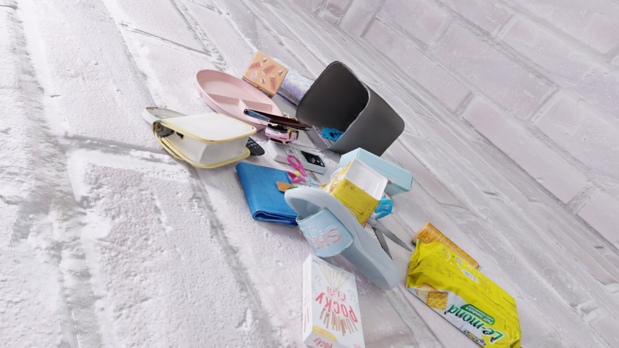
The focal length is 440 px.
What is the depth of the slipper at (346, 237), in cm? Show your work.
Opposite edges: (296, 187), (386, 289)
True size across the line of sight ~ 21.9 cm
Size in the image = sqrt((386 - 296)**2 + (289 - 187)**2) = 136 px
Distance = focal length * true size / size in the image = 440 * 21.9 / 136 = 70.9 cm
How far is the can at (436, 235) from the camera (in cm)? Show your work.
Opposite edges: (411, 238), (479, 265)
True size across the line of sight ~ 15.7 cm
Size in the image = sqrt((479 - 411)**2 + (265 - 238)**2) = 73 px
Distance = focal length * true size / size in the image = 440 * 15.7 / 73 = 94.6 cm
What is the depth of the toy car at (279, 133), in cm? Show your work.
Opposite edges: (265, 129), (297, 139)
True size across the line of sight ~ 7.3 cm
Size in the image = sqrt((297 - 265)**2 + (139 - 129)**2) = 34 px
Distance = focal length * true size / size in the image = 440 * 7.3 / 34 = 94.5 cm
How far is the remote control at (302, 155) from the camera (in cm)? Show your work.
Opposite edges: (266, 147), (325, 164)
True size across the line of sight ~ 13.7 cm
Size in the image = sqrt((325 - 266)**2 + (164 - 147)**2) = 61 px
Distance = focal length * true size / size in the image = 440 * 13.7 / 61 = 98.8 cm
